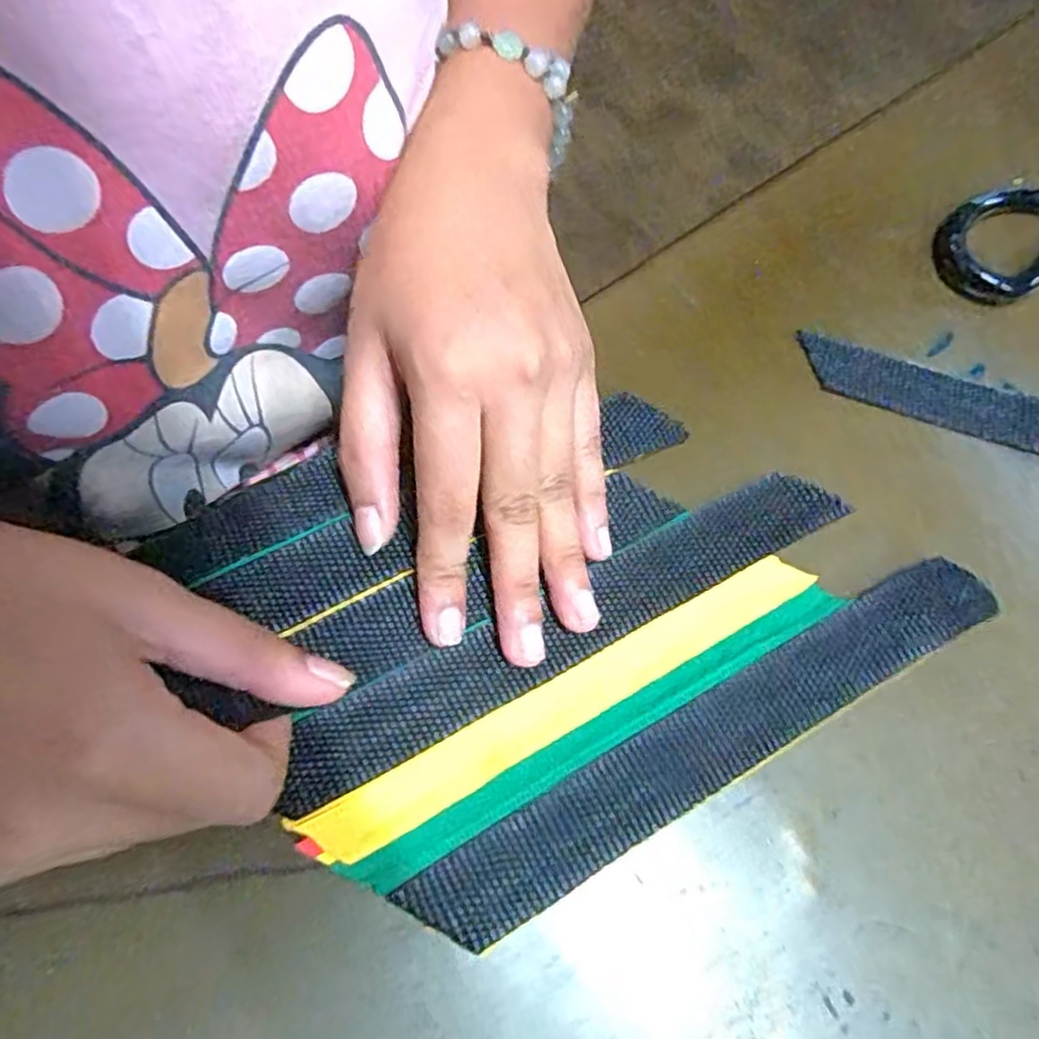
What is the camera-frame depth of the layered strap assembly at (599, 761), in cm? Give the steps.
Edge pixels: (299, 844), (834, 494)
Physical span parallel to the image plane ≈ 20.7 cm
Apparent span = √((834 - 299)² + (844 - 494)²) = 639 px
Focal length ≈ 700 px
Depth = focal length × physical span / apparent span = 700 × 20.7 / 639 = 22.7 cm
